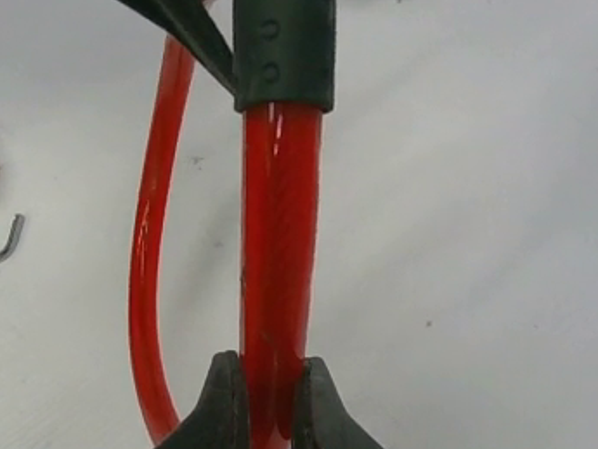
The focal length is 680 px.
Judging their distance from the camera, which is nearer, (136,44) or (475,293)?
(475,293)

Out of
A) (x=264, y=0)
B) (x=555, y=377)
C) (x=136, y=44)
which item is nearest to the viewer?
(x=264, y=0)

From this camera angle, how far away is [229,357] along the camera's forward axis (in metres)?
0.134

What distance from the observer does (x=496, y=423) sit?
0.356m

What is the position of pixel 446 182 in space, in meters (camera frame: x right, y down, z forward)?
(0.092, -0.025, 0.431)

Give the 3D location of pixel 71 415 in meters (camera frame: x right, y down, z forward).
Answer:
(-0.117, 0.098, 0.339)

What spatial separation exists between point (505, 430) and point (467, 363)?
0.134 feet

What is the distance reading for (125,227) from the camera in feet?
1.299

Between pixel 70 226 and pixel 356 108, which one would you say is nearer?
pixel 70 226

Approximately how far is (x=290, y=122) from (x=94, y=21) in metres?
0.410

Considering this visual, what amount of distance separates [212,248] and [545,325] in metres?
0.196

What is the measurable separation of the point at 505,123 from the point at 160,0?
33.5 centimetres

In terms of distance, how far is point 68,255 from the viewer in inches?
15.13

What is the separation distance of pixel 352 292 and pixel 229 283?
70 mm

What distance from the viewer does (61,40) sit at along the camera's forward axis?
463 millimetres

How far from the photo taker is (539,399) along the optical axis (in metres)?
0.365

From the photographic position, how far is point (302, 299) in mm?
119

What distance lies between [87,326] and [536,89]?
13.10 inches

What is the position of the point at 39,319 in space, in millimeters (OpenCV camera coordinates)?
(-142, 52, 364)

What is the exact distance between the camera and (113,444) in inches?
13.13

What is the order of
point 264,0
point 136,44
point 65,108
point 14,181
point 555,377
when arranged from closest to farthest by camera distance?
point 264,0
point 555,377
point 14,181
point 65,108
point 136,44

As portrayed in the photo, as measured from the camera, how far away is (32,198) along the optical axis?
40.1 cm

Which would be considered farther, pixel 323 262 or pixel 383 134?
pixel 383 134
